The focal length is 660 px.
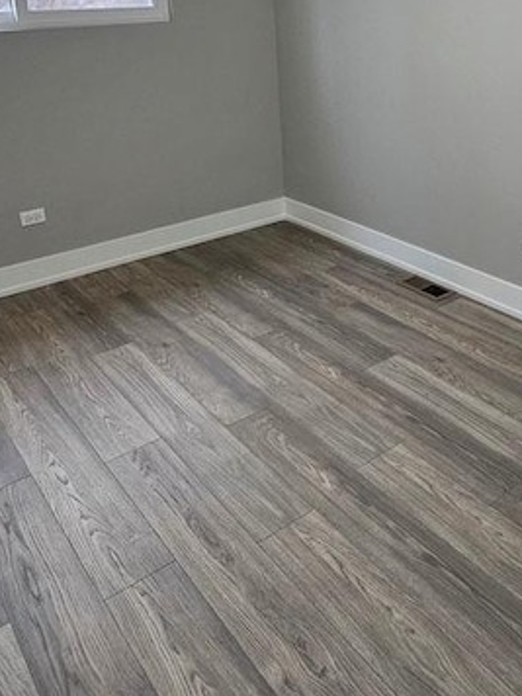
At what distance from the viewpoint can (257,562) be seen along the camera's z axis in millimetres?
1956

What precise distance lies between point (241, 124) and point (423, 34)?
145 cm

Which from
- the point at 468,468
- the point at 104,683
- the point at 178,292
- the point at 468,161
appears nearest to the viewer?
the point at 104,683

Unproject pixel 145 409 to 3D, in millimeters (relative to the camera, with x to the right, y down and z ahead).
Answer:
(-400, 183, 2628)

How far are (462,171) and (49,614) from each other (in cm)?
234

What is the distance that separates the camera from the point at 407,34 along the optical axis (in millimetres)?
2947

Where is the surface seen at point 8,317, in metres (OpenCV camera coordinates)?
(-1.18, -0.21, 3.42)

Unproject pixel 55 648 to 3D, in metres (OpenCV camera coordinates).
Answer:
(-0.45, 0.66, 1.83)

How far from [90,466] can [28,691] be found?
0.75m

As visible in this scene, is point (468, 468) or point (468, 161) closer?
point (468, 468)

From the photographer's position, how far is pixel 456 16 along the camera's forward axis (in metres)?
2.66

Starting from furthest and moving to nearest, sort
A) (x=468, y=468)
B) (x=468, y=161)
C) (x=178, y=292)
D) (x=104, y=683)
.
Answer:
(x=178, y=292)
(x=468, y=161)
(x=468, y=468)
(x=104, y=683)

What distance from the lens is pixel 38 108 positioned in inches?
132

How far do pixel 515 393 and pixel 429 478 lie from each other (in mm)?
577

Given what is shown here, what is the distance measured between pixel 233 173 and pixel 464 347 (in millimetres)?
2027

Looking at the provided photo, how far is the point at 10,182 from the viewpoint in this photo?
345 centimetres

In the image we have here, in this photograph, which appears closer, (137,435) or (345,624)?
(345,624)

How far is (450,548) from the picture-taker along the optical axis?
190 cm

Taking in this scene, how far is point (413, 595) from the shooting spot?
5.90 ft

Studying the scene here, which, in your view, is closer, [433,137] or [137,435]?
[137,435]

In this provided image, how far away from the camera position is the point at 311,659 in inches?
66.6

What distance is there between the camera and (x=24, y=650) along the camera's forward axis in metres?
1.83

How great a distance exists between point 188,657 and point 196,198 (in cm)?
282
